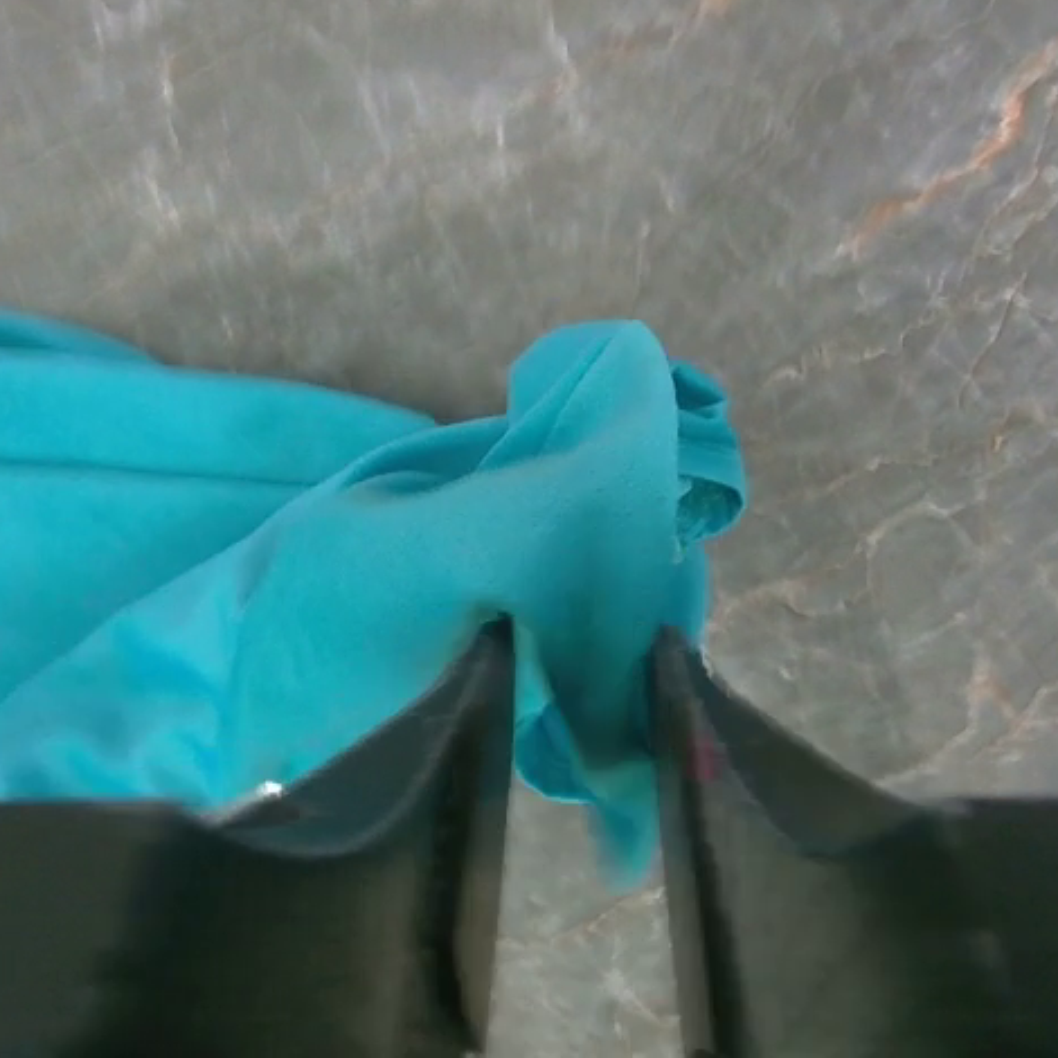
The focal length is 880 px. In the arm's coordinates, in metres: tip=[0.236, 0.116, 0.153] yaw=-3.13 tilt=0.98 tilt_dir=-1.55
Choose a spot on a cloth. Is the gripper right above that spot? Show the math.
Cloth: at (178, 640)
Where the gripper would land: (581, 641)
Offset right in the picture ≈ -0.110 m
Offset up in the picture ≈ -0.002 m
Picture right, in the arm's axes = (cos(yaw), sin(yaw)) = (cos(-3.13), sin(-3.13)) = (-1.000, -0.012)
Picture up, in the arm's axes = (-sin(yaw), cos(yaw)) = (0.012, -1.000)
Move = offset right · picture right + offset up · picture up = -0.110 · (-1.000, -0.012) + (-0.002) · (0.012, -1.000) = (0.110, 0.003) m
New position = tip + move = (0.236, 0.116) + (0.110, 0.003) = (0.346, 0.119) m
Distance to move = √(0.110² + 0.003²) = 0.110 m
Lined up (within 0.02 m)? 0.110 ≥ 0.02, so no
